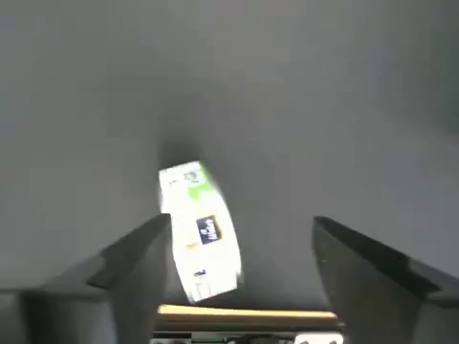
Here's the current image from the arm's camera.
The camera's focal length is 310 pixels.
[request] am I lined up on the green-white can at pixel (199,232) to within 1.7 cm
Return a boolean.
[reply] False
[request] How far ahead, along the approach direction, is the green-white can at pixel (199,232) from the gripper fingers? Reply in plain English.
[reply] Moving straight along its axis, the tool tip reaches the level of the green-white can at pixel (199,232) after 3.5 cm.
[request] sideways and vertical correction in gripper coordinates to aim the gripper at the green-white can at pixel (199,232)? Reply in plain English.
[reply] The alignment correction needed for the green-white can at pixel (199,232) in the gripper frame is 1.9 cm to the left and 2.3 cm down.
